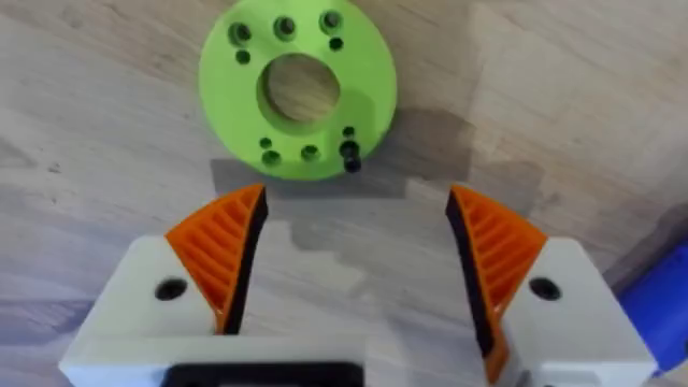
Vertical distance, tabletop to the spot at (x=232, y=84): 2 cm
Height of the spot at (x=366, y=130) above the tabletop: 2 cm
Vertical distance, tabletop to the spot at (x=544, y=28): 0 cm
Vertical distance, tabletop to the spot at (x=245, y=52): 2 cm
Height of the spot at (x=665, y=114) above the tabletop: 0 cm
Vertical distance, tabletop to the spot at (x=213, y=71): 2 cm
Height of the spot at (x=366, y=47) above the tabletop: 2 cm
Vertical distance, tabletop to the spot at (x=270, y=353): 14 cm
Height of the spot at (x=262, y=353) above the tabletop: 14 cm
